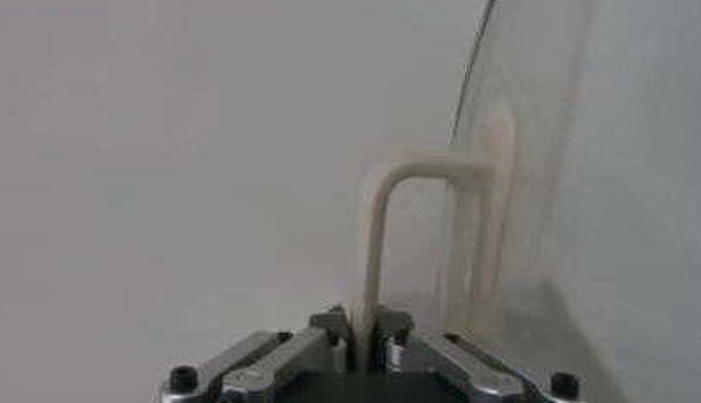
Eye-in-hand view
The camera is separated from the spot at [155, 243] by 0.588 m.
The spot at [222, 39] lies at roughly 0.525 m from the camera.
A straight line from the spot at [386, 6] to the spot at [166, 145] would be 0.249 m long.
